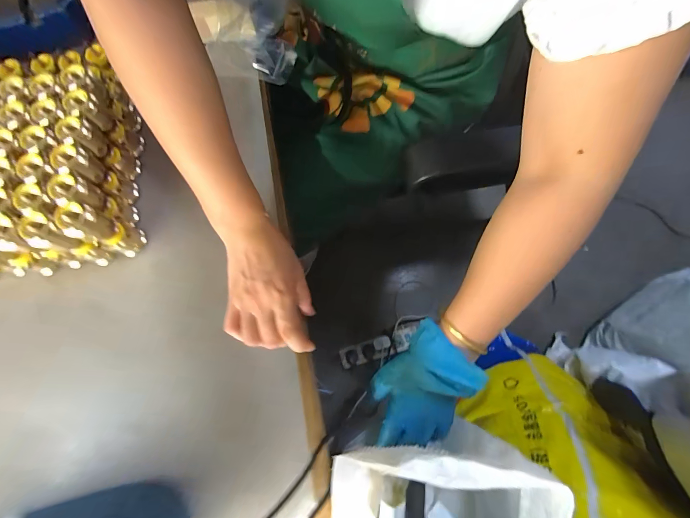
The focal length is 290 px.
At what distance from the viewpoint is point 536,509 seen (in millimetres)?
220

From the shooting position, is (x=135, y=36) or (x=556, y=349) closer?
(x=135, y=36)

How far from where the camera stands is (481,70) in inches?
14.29

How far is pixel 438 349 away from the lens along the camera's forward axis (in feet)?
0.963

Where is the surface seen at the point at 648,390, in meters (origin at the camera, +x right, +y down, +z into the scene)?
(0.499, 0.216, 0.481)

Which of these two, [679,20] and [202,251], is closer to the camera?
[679,20]

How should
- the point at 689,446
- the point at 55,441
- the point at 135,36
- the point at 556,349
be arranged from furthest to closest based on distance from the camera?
the point at 556,349
the point at 689,446
the point at 55,441
the point at 135,36

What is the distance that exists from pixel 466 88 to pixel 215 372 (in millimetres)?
463

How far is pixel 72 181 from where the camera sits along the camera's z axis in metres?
0.275

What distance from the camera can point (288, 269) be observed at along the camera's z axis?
28.8 centimetres

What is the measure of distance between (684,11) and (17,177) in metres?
0.489

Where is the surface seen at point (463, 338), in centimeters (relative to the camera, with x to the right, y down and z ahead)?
(11.4, 7.6, 28.2)

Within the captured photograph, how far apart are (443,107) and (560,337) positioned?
767mm

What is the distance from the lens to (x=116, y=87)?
1.162ft

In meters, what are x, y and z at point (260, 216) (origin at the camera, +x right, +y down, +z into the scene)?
(-0.082, -0.042, 0.285)

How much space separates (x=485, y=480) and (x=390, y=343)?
560 millimetres

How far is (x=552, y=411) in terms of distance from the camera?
0.543m

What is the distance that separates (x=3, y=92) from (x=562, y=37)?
0.491 meters

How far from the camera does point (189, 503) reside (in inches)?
10.67

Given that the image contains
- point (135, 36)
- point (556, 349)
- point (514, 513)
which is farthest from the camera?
point (556, 349)

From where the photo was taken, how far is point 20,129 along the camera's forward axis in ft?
0.943

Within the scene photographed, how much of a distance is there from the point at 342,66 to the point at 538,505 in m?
0.502

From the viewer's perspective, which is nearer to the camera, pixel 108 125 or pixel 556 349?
pixel 108 125
